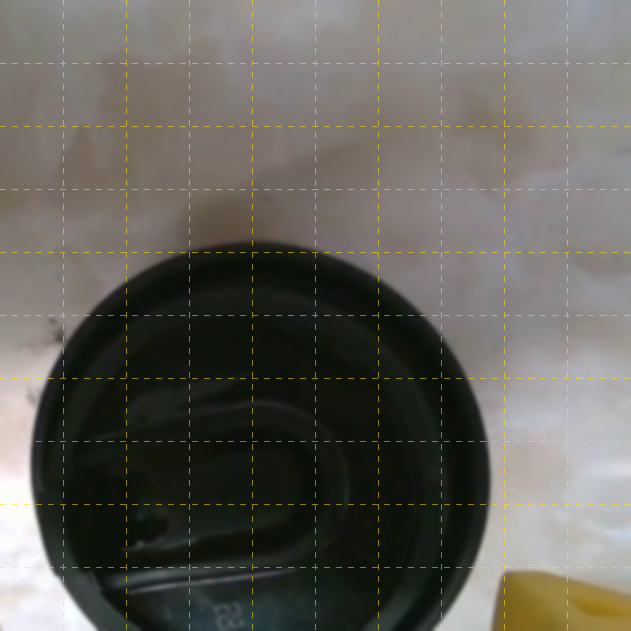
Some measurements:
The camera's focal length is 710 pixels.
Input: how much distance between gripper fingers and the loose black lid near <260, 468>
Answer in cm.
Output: Around 4.5 centimeters.
